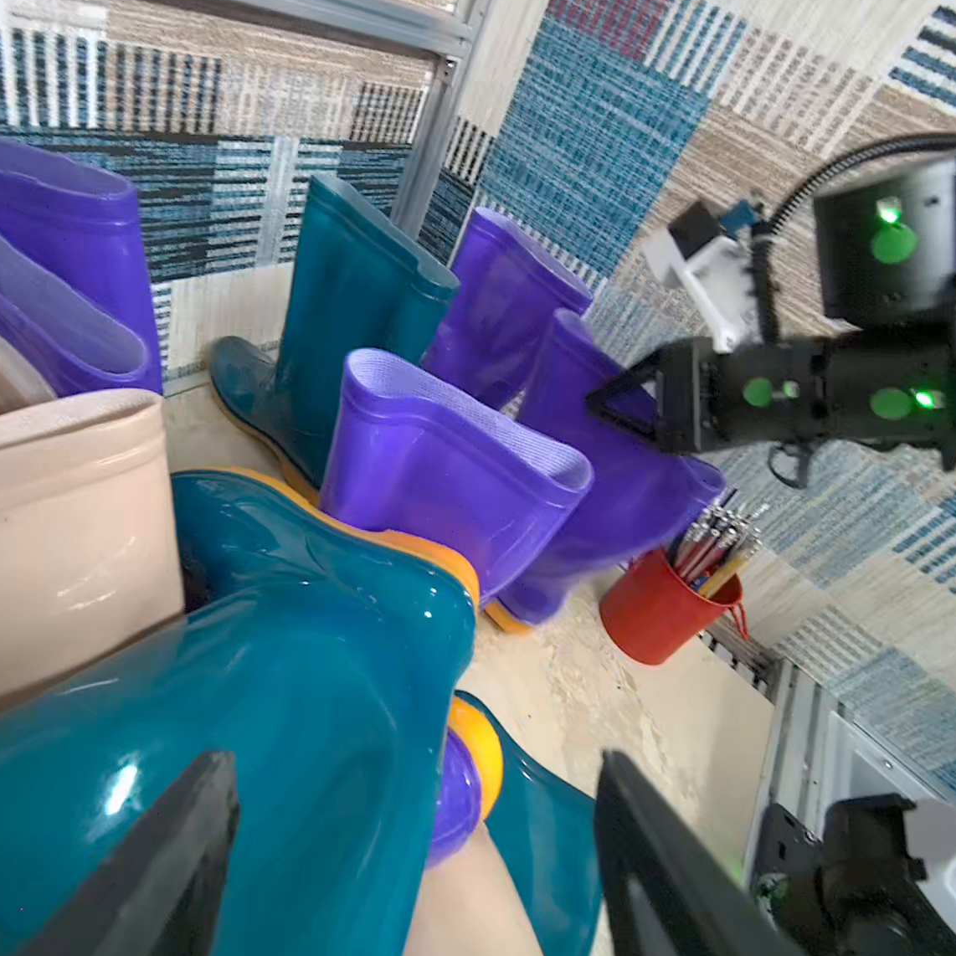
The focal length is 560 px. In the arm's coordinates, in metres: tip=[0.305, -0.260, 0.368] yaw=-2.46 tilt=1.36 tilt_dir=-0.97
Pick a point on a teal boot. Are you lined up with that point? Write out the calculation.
Teal boot: at (370, 293)
Going straight down, the gripper lands at: (311, 927)
Offset right in the image ≈ -0.004 m
Offset up in the image ≈ 0.417 m
Image right, in the arm's axes = (cos(yaw), sin(yaw)) = (cos(-2.46), sin(-2.46)) = (-0.777, -0.630)
Image up, in the arm's axes = (-sin(yaw), cos(yaw)) = (0.630, -0.777)
Move = offset right × image right + offset up × image up = -0.004 × (-0.777, -0.630) + 0.417 × (0.630, -0.777) = (0.266, -0.321) m
Target = tip + move = (0.305, -0.260) + (0.266, -0.321) = (0.571, -0.581) m
Length of the move = √(0.266² + (-0.321)²) = 0.417 m
Lined up (within 0.02 m)? 0.417 ≥ 0.02, so no
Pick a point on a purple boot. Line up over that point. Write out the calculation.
Purple boot: at (649, 495)
Going straight down, the gripper lands at: (311, 927)
Offset right in the image ≈ 0.204 m
Offset up in the image ≈ 0.242 m
Image right, in the arm's axes = (cos(yaw), sin(yaw)) = (cos(-2.46), sin(-2.46)) = (-0.777, -0.630)
Image up, in the arm's axes = (-sin(yaw), cos(yaw)) = (0.630, -0.777)
Move = offset right × image right + offset up × image up = 0.204 × (-0.777, -0.630) + 0.242 × (0.630, -0.777) = (-0.006, -0.317) m
Target = tip + move = (0.305, -0.260) + (-0.006, -0.317) = (0.299, -0.577) m
Length of the move = √((-0.006)² + (-0.317)²) = 0.317 m
Lined up before moving (within 0.02 m)? 0.317 ≥ 0.02, so no
